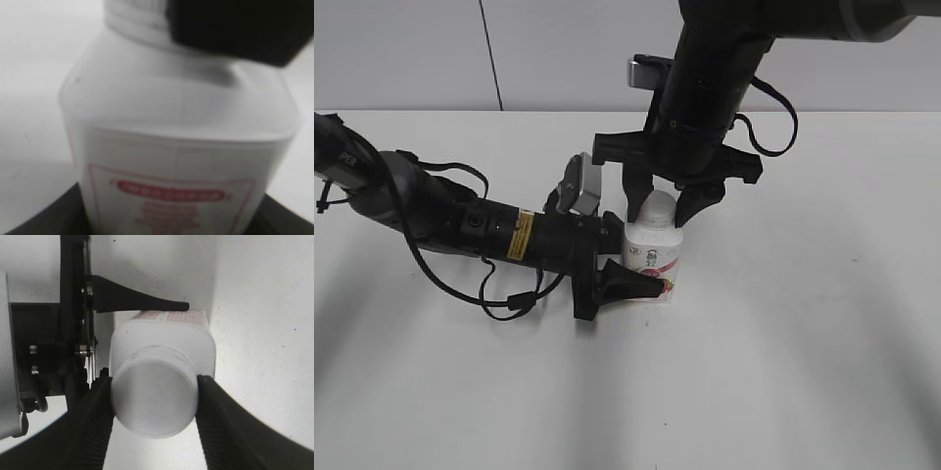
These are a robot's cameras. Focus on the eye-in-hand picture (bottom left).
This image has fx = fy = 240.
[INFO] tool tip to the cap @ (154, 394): 24 millimetres
